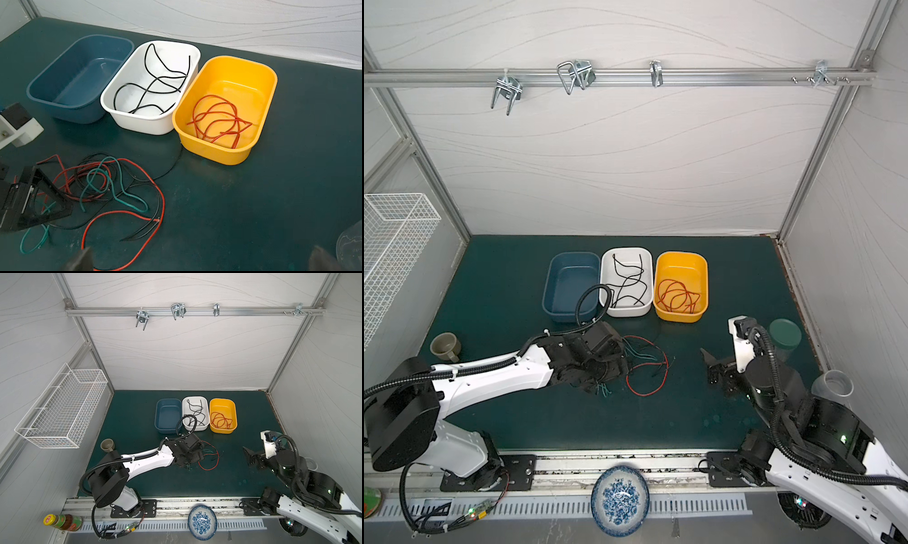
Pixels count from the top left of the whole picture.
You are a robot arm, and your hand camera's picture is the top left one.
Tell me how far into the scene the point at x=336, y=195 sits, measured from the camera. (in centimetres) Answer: about 35.3 centimetres
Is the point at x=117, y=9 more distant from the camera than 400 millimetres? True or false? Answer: true
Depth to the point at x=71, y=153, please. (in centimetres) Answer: about 46.4 centimetres
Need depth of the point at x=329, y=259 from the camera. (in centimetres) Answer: about 8.0 centimetres
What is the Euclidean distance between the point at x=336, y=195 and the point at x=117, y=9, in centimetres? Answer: about 76.4 centimetres
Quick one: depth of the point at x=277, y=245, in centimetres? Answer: about 32.0 centimetres
